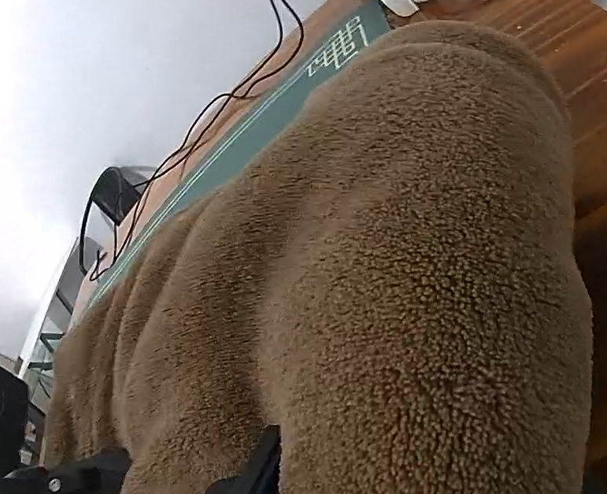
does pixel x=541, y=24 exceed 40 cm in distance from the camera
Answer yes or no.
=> no
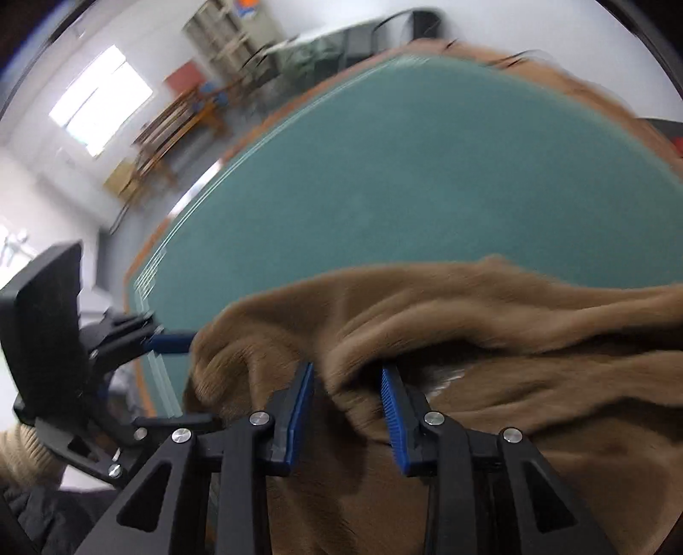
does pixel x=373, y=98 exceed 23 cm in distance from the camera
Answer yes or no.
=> yes
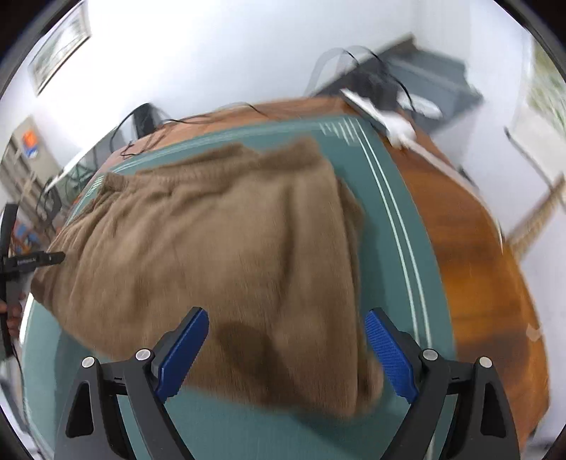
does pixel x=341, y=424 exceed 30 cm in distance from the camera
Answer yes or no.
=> no
